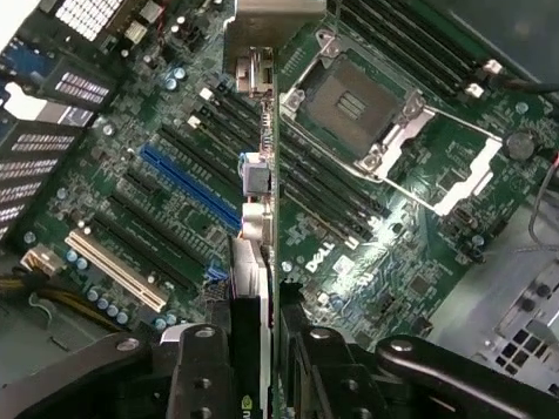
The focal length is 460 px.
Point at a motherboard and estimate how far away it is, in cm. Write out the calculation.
Location: (381, 235)
Endpoints: (122, 53), (444, 296)
Span in pixels = sqrt((444 - 122)^2 + (296 - 53)^2) = 403 px
Real span ≈ 29.5 cm
Distance = focal length * real span / span in pixels = 460 * 29.5 / 403 = 33.7 cm
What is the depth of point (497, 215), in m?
0.335
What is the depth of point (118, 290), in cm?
34.4
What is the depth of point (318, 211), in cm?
33.7
